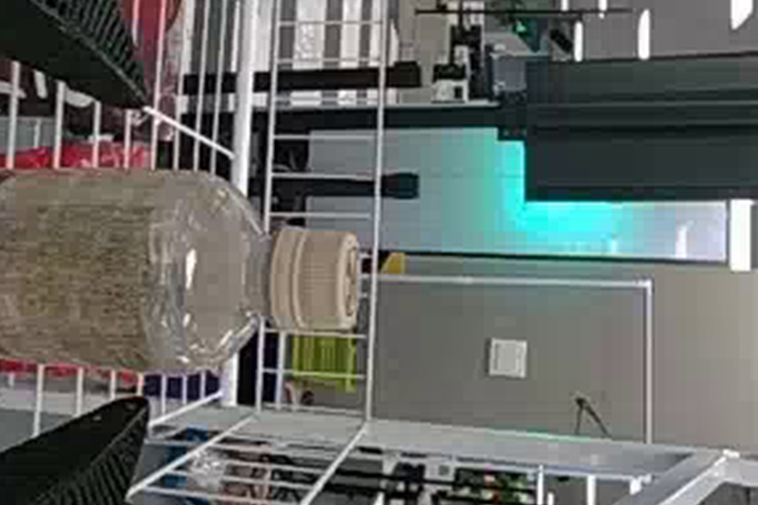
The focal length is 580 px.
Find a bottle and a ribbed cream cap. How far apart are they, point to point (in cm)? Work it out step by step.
Bottle: at (102, 269), depth ≈ 15.2 cm
Ribbed cream cap: at (315, 269), depth ≈ 16.1 cm
Offset in the image plane ≈ 5.5 cm
Depth offset = 16.1 - 15.2 = 0.9 cm
Straight-line distance = √(offset in the image plane² + depth offset²) = √(5.5² + 0.9²) = 5.6 cm
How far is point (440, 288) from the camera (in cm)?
203.2
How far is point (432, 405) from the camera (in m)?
2.003
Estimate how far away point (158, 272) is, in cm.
15.1
